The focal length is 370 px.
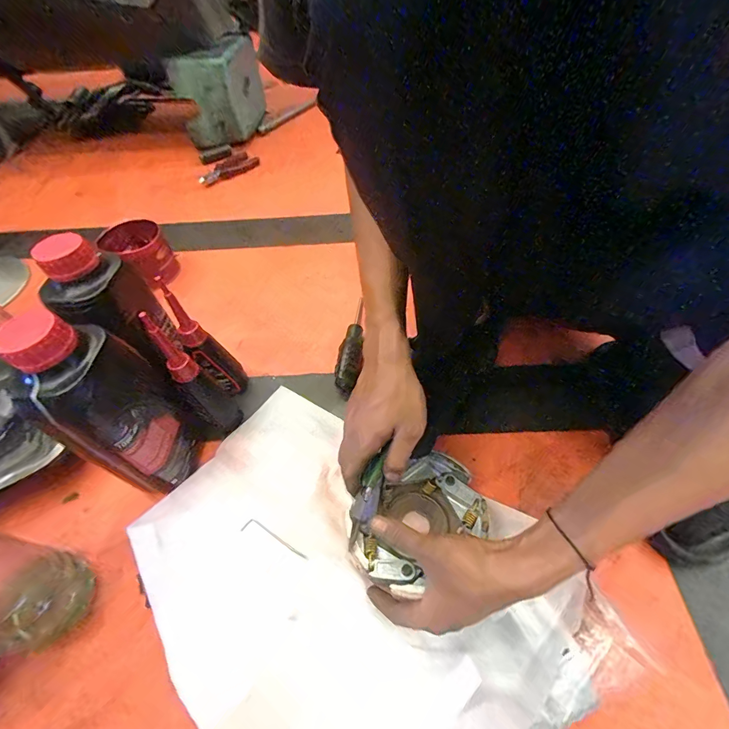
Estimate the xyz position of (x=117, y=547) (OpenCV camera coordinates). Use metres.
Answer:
(-0.263, 0.195, 0.395)

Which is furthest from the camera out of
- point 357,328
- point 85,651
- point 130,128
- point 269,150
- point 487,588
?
point 130,128

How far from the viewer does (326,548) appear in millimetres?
385

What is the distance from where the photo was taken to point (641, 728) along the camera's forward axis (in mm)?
297

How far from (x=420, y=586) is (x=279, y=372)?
0.320 m

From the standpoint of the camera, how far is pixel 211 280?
2.200 feet

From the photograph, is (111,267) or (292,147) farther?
(292,147)

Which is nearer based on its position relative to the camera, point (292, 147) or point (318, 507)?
point (318, 507)

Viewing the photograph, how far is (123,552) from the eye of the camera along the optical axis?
0.393 m

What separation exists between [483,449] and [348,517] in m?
0.187

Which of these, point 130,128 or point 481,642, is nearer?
point 481,642

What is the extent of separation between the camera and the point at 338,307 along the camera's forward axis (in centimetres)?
59.2

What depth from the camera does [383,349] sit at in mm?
342

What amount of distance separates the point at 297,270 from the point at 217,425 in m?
0.320

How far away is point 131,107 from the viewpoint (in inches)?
44.74

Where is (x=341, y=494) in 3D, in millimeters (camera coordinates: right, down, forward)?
(-25, 147, 416)

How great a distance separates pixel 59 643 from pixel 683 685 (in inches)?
21.89

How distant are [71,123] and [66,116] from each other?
0.052m

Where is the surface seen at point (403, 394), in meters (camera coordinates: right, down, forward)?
(0.035, 0.027, 0.332)

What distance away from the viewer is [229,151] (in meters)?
0.953

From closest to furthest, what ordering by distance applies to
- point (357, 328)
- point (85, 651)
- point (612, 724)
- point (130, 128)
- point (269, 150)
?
point (612, 724), point (85, 651), point (357, 328), point (269, 150), point (130, 128)

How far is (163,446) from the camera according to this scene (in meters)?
0.383

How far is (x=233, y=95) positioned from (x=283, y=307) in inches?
26.38
